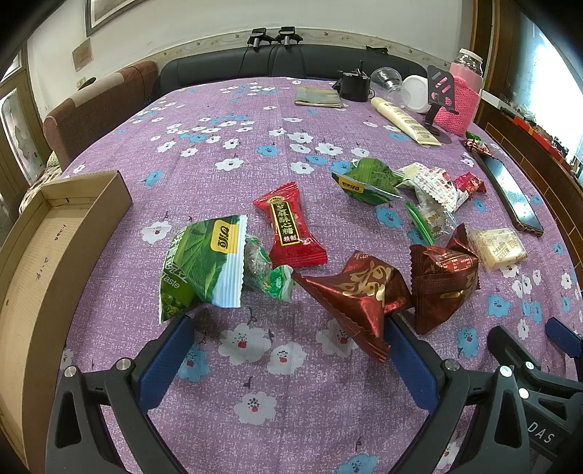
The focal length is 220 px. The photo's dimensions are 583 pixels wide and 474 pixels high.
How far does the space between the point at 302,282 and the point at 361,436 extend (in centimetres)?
8.2

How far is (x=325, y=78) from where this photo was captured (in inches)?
38.27

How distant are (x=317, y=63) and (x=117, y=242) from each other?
1.339m

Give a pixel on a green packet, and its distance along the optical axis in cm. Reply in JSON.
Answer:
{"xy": [204, 259], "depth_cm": 9.6}

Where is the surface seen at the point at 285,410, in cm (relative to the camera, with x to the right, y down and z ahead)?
(-0.1, 7.3, 8.5)

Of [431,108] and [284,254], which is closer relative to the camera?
[284,254]

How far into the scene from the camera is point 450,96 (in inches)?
8.79

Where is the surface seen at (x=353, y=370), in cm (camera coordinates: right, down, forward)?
(3.2, 5.8, 9.6)

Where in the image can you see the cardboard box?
(43, 255)

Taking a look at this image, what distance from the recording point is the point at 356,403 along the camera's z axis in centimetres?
8.5

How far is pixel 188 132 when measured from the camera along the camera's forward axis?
0.250 metres

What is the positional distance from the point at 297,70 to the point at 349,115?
1050 millimetres

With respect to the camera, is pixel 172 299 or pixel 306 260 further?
pixel 306 260

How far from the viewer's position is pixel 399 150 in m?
0.222

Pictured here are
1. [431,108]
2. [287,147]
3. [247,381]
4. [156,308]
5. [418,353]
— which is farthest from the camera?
[431,108]

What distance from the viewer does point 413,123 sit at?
250 mm

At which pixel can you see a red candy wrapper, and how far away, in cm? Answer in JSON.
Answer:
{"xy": [288, 226], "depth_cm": 12.9}

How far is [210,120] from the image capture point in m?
0.277

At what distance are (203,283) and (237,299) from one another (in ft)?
0.053

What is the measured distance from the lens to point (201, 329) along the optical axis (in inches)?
4.27
